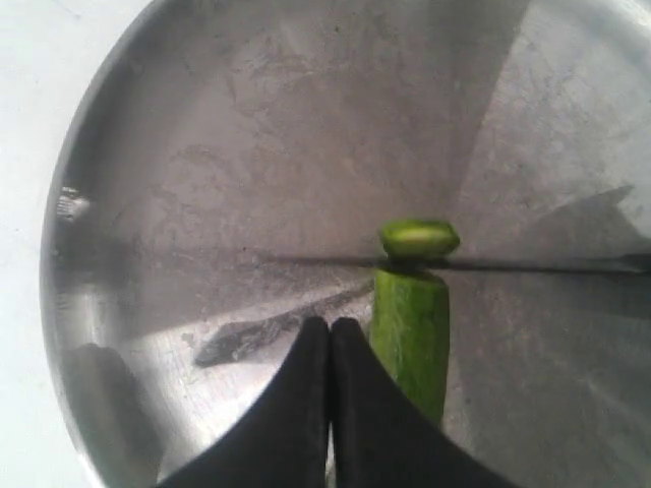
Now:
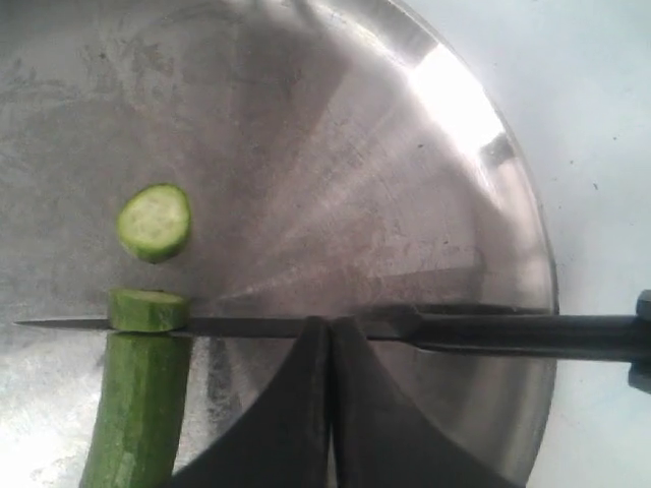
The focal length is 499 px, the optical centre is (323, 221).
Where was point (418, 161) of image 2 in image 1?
[650, 116]
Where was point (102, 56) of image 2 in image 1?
[336, 30]
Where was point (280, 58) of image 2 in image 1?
[499, 17]
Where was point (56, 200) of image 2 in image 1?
[302, 163]
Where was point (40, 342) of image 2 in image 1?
[292, 288]
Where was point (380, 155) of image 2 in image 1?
[608, 111]
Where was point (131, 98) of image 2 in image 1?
[362, 66]
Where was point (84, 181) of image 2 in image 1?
[324, 145]
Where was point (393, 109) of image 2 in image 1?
[620, 62]
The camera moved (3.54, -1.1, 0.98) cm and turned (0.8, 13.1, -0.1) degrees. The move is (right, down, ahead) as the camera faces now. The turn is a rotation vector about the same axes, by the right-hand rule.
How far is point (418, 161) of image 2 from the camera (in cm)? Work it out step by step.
Same point in image 1: (650, 116)
Lens distortion: small
With the camera's turn undone = (650, 116) rotated by (-0.8, -13.1, 0.1) degrees = (506, 135)
Shift in x = 506 − 418 = 88 px
Pixels from centre = 506 − 323 = 183 px
Depth = (focal length × move right − pixels from centre × move ahead) / shift = (499 × 3.54 − 183 × 0.98) / 88 = (1766.46 − 179.34) / 88 = 1587.12 / 88 = 18.0 cm
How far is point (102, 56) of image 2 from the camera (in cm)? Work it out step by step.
Same point in image 1: (336, 30)
Lens distortion: small
With the camera's turn undone = (336, 30) rotated by (-0.8, -13.1, 0.1) degrees = (221, 34)
Shift in x = 221 − 102 = 119 px
Pixels from centre = 221 − 323 = -102 px
Depth = (focal length × move right − pixels from centre × move ahead) / shift = (499 × 3.54 − (-102) × 0.98) / 119 = (1766.46 − (-99.96)) / 119 = 1866.42 / 119 = 15.7 cm
